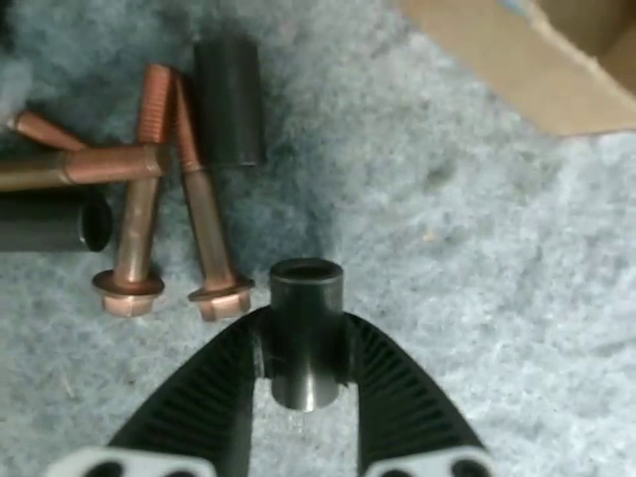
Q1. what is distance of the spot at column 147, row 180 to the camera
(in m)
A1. about 0.133 meters

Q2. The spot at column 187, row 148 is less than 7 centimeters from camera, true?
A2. no

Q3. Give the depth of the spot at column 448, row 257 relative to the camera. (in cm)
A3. about 14.5 centimeters

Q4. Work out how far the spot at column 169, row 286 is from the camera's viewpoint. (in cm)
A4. about 15.0 centimeters

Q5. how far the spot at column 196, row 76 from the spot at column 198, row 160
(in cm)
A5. about 2.4 centimeters

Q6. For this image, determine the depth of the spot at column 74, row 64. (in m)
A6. about 0.139 meters

